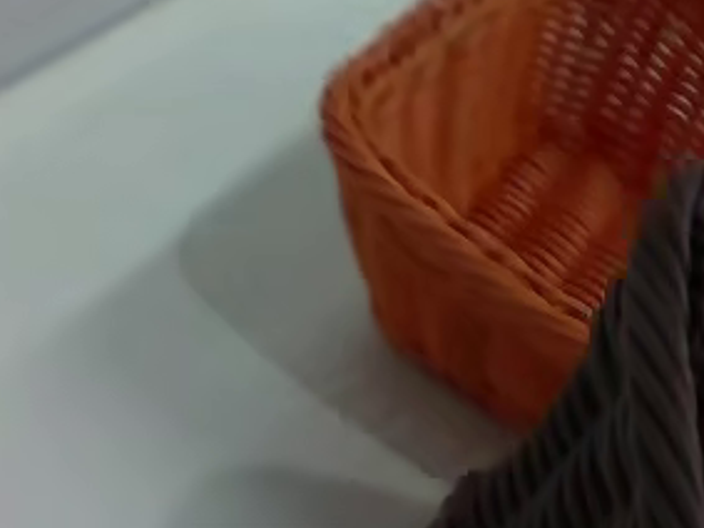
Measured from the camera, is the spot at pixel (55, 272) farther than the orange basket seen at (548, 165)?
no
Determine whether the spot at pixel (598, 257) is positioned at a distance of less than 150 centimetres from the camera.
yes
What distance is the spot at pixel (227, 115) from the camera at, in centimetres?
63.2 centimetres
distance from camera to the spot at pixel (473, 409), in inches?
21.8 inches
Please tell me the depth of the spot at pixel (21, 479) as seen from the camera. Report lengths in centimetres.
48.6 centimetres
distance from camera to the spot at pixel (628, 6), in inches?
25.8 inches
